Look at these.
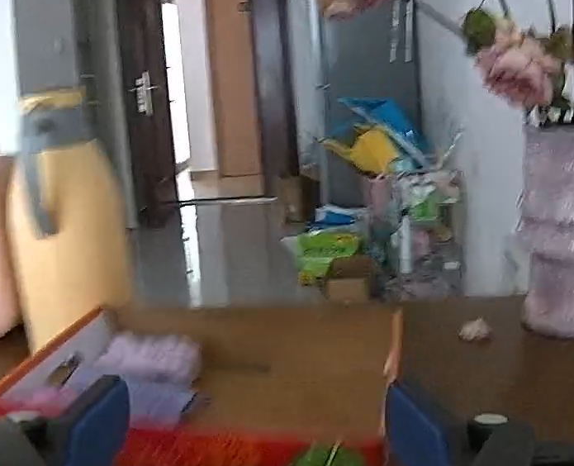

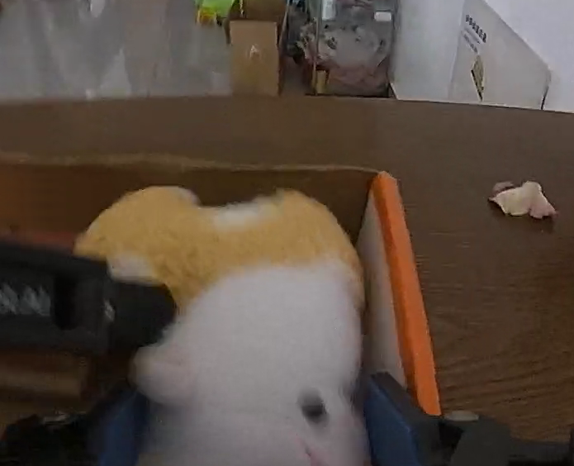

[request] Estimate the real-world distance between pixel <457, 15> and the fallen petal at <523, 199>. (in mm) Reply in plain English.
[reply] About 1138 mm, straight-line.
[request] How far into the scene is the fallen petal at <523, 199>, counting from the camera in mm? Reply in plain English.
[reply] Around 332 mm.
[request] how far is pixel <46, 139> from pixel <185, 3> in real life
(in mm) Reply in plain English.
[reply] ~2719 mm
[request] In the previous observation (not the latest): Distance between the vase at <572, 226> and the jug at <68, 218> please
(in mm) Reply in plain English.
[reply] 555 mm
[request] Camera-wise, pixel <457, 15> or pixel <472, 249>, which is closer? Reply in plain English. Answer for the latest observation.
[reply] It's pixel <472, 249>.
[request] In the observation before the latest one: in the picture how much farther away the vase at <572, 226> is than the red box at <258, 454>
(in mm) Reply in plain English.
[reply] 212 mm.
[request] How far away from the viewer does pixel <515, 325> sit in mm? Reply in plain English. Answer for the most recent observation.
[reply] Roughly 268 mm.
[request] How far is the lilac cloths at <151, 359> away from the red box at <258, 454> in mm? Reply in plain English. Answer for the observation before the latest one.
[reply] About 222 mm apart.
